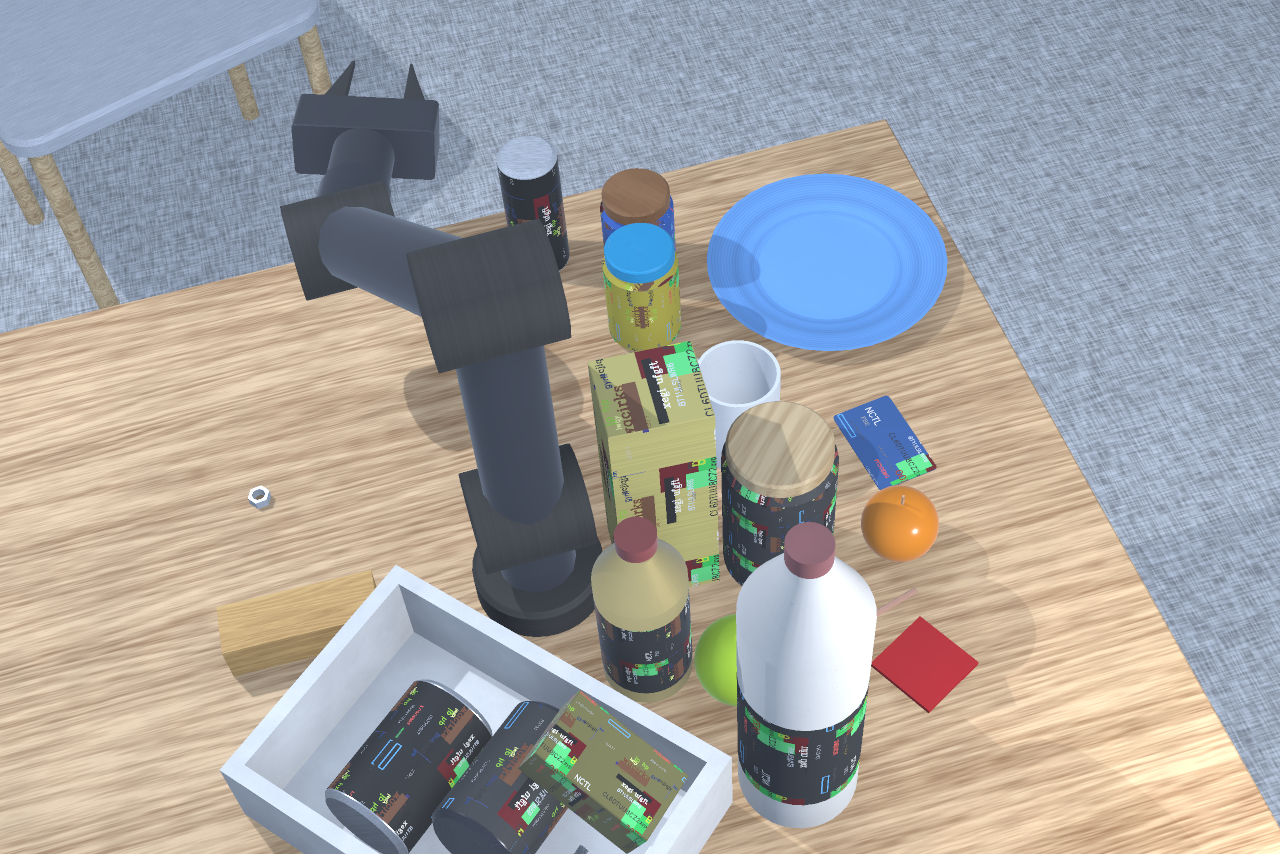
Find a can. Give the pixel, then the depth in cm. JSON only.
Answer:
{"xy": [534, 189], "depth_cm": 144.8}

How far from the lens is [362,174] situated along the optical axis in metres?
1.389

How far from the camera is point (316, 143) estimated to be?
146.0cm

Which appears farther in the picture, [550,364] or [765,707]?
[550,364]

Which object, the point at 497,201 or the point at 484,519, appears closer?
the point at 484,519

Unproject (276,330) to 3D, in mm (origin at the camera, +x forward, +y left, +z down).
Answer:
(1521, 331, -88)

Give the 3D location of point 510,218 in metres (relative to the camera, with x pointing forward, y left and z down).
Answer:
(1.488, 0.115, -0.186)

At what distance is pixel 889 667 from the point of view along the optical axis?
50.32 inches

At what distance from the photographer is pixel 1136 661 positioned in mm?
1275

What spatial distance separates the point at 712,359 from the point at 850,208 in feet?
0.910

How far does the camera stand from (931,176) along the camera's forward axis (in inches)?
101.42

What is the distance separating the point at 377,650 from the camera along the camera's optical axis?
4.200 ft

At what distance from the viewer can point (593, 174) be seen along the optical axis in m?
2.617

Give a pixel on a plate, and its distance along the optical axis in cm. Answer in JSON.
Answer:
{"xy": [827, 262], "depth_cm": 153.0}

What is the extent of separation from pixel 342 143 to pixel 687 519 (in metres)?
0.462

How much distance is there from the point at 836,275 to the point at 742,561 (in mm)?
345

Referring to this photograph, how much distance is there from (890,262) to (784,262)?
96mm

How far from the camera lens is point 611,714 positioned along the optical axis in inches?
47.31

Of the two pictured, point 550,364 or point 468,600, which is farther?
point 550,364
